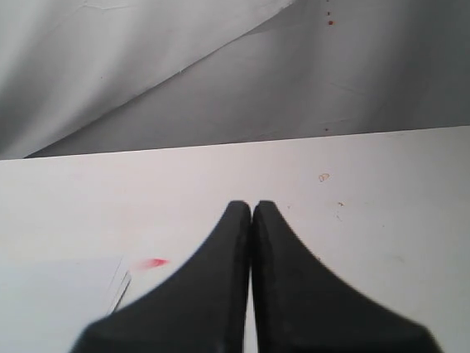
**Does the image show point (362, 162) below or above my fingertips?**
Above.

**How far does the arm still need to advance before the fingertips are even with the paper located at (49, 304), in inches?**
About 8.6 in.

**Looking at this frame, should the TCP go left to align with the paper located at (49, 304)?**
Yes.

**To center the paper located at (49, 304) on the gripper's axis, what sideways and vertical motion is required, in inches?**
7.4 in to the left, 8.5 in down.

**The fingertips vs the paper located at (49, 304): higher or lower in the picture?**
Higher.

